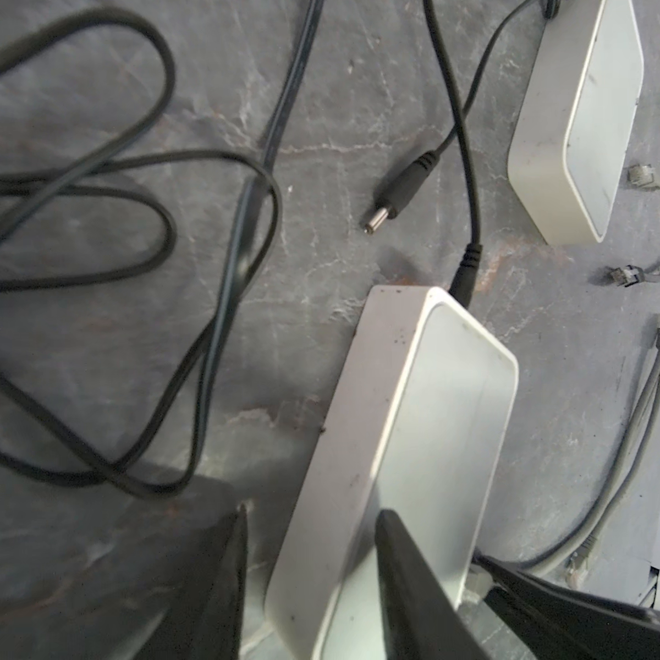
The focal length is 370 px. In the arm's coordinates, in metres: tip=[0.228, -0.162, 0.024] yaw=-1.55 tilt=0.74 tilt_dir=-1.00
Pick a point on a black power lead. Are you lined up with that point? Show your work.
Black power lead: at (403, 186)
Where the gripper would land, going straight down: (268, 513)
Gap right in the image ≈ 0.044 m
Gap up in the image ≈ 0.088 m
Image right, in the arm's axes = (cos(yaw), sin(yaw)) = (cos(-1.55), sin(-1.55)) = (0.021, -1.000)
Image up, in the arm's axes = (-sin(yaw), cos(yaw)) = (1.000, 0.021)
Move = gap right × image right + gap up × image up = 0.044 × (0.021, -1.000) + 0.088 × (1.000, 0.021) = (0.089, -0.042) m
Target = tip + move = (0.228, -0.162) + (0.089, -0.042) = (0.317, -0.204) m
Length of the move = √(0.089² + (-0.042)²) = 0.098 m
Lined up (within 0.02 m)? 0.098 ≥ 0.02, so no
